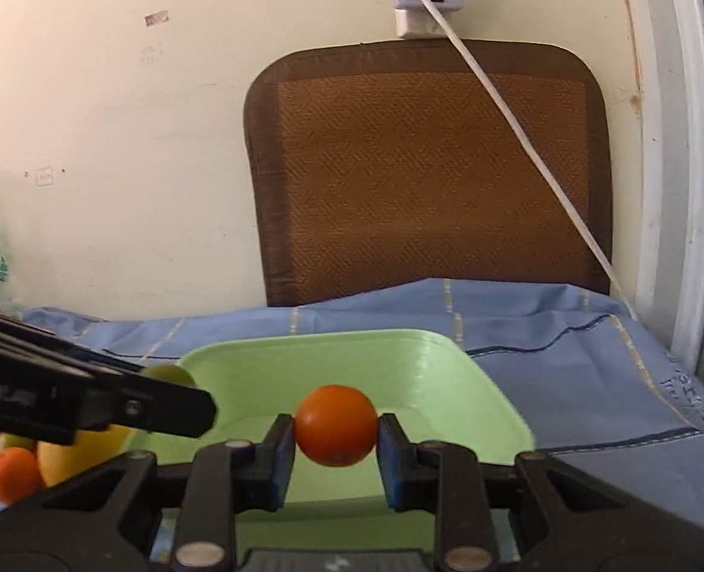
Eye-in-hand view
the spot at pixel x=624, y=439 or the spot at pixel x=281, y=518 nearer camera:
the spot at pixel x=281, y=518
front-most of the spot at pixel x=4, y=394, the spot at pixel x=627, y=202:
the spot at pixel x=4, y=394
dist the spot at pixel x=660, y=504 to the spot at pixel x=281, y=518:
7.6 inches
depth margin the spot at pixel x=454, y=26 over the spot at pixel x=660, y=504:
9.5 inches
the spot at pixel x=354, y=434 depth:
5.0 inches
spatial distance the spot at pixel x=354, y=434 to the spot at pixel x=624, y=439:
8.2 inches
line length the spot at pixel x=4, y=394 to the spot at pixel x=627, y=202:
21.6 inches
